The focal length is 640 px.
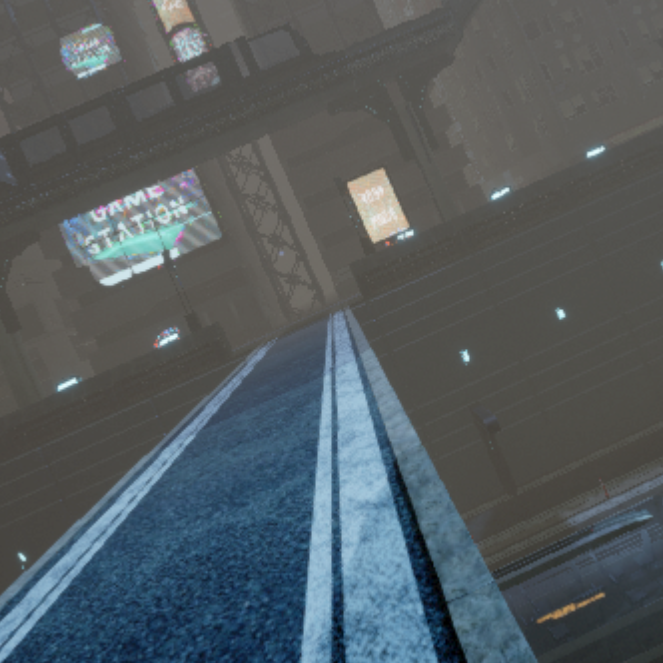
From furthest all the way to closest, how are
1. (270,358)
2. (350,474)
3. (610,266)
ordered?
1. (610,266)
2. (270,358)
3. (350,474)

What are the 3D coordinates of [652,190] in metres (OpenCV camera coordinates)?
(16.92, -7.50, 32.29)

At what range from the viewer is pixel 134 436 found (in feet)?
110

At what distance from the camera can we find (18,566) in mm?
34397

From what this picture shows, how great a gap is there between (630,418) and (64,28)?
41760 millimetres

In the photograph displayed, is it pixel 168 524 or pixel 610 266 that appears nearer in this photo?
pixel 168 524

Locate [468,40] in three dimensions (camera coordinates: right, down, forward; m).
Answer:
(10.55, -22.41, 46.31)

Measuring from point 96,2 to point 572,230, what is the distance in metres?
35.7

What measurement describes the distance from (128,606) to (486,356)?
2940 cm

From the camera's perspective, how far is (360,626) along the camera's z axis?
3.72 meters

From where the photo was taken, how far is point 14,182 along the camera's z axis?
3244 centimetres

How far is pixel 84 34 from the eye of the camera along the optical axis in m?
40.4

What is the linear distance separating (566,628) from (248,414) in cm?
1019

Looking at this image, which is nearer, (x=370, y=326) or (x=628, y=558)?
(x=628, y=558)

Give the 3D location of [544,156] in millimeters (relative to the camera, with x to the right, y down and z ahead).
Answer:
(16114, -13320, 46319)

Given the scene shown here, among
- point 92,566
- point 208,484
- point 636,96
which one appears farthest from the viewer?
point 636,96

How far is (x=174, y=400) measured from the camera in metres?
33.4

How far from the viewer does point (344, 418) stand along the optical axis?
28.7ft

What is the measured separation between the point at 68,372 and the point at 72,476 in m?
17.1

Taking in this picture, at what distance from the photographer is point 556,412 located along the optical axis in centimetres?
3341

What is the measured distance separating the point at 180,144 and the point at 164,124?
1.28 m

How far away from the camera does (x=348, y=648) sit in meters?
3.57

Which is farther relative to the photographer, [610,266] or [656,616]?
[610,266]
